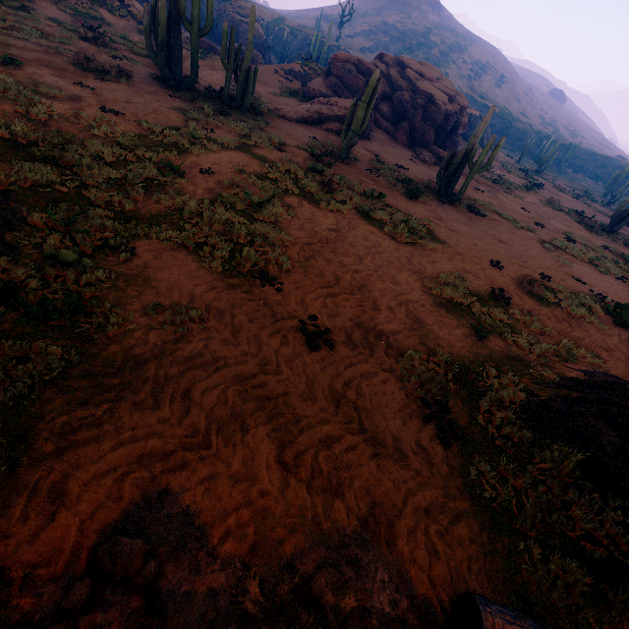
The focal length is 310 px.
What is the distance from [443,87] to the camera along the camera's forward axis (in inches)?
988

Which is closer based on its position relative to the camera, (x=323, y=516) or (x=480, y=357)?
(x=323, y=516)

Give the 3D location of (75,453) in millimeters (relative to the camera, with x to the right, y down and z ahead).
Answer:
(-2228, 1295, 2928)

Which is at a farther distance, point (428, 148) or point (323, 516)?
point (428, 148)

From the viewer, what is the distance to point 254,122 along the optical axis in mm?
14352

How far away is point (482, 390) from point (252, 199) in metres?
7.02

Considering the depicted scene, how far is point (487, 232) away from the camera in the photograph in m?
13.2

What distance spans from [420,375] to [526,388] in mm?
2149

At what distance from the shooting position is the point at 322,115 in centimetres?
1848

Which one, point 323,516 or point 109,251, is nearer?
point 323,516

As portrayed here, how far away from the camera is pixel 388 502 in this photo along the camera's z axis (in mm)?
3498

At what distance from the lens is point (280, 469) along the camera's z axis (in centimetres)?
338

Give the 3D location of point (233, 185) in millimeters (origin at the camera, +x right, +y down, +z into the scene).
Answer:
(-2264, -3609, 8781)

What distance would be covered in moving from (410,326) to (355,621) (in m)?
4.70

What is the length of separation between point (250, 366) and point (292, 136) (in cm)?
1395

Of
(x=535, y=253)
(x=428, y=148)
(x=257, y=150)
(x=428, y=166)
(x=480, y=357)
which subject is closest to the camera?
(x=480, y=357)

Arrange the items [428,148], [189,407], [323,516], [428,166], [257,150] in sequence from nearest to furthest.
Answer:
[323,516]
[189,407]
[257,150]
[428,166]
[428,148]

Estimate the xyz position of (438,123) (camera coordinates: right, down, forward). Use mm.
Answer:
(9030, -13885, 22844)

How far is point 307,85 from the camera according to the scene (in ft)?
80.1

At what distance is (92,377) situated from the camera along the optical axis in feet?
11.7

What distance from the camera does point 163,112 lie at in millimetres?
11562

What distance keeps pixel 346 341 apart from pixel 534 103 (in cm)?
9440

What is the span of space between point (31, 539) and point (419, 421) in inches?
169
